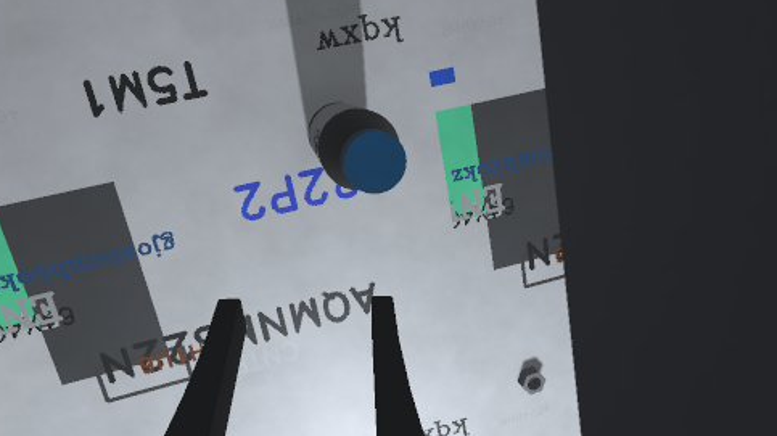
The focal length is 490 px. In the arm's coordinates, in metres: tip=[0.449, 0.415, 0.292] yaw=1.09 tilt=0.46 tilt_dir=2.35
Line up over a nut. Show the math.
Nut: pixel (534, 383)
Spot straight below the gripper: (286, 171)
Offset right in the picture ~ 0.210 m
Offset up in the picture ~ -0.197 m
Picture right, in the arm's axes = (cos(yaw), sin(yaw)) = (cos(1.09), sin(1.09)) = (0.462, 0.887)
Picture up, in the arm's axes = (-sin(yaw), cos(yaw)) = (-0.887, 0.462)
Move = offset right * picture right + offset up * picture up = 0.210 * (0.462, 0.887) + (-0.197) * (-0.887, 0.462) = (0.272, 0.095) m
Goal = tip + move = (0.449, 0.415) + (0.272, 0.095) = (0.721, 0.510) m
Distance to move = sqrt(0.272**2 + 0.095**2) = 0.288 m
Lined up before the move (within 0.02 m)? 0.288 >= 0.02, so no
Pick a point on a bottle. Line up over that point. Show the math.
Bottle: pixel (362, 152)
Spot straight below the gripper: (286, 171)
Offset right in the picture ~ 0.033 m
Offset up in the picture ~ 0.033 m
Picture right, in the arm's axes = (cos(yaw), sin(yaw)) = (cos(1.09), sin(1.09)) = (0.462, 0.887)
Picture up, in the arm's axes = (-sin(yaw), cos(yaw)) = (-0.887, 0.462)
Move = offset right * picture right + offset up * picture up = 0.033 * (0.462, 0.887) + 0.033 * (-0.887, 0.462) = (-0.014, 0.045) m
Goal = tip + move = (0.449, 0.415) + (-0.014, 0.045) = (0.435, 0.460) m
Distance to move = sqrt((-0.014)**2 + 0.045**2) = 0.047 m
Lined up before the move (within 0.02 m)? 0.047 >= 0.02, so no
